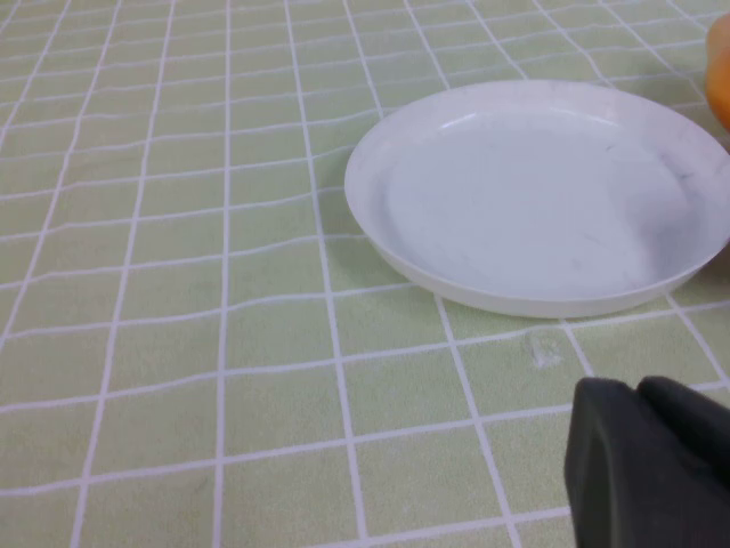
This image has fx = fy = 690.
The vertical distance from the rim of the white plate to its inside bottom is 0.7 inches.
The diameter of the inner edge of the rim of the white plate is 7.2 inches.
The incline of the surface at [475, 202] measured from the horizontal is 1°.
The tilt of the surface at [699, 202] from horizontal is 28°.
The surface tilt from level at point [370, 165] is 38°.
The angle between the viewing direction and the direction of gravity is 49°.
